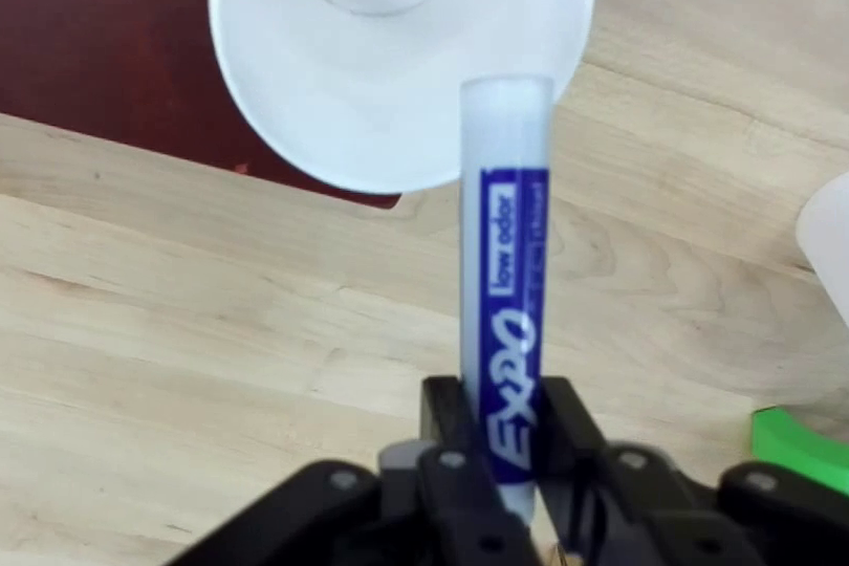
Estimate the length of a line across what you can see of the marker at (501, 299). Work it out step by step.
Real span ~ 1.6 cm
Edges: (462, 299), (543, 299)
Span in pixels = 543 - 462 = 81 px
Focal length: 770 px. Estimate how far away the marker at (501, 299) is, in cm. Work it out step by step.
Distance from the camera = focal length * real span / span in pixels = 770 * 1.6 / 81 = 15.2 cm
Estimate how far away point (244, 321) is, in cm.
42.9
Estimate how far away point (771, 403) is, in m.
0.50
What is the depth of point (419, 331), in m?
0.44
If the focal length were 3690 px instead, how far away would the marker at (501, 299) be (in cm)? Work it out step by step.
Distance from the camera = focal length * real span / span in pixels = 3690 * 1.6 / 81 = 72.9 cm
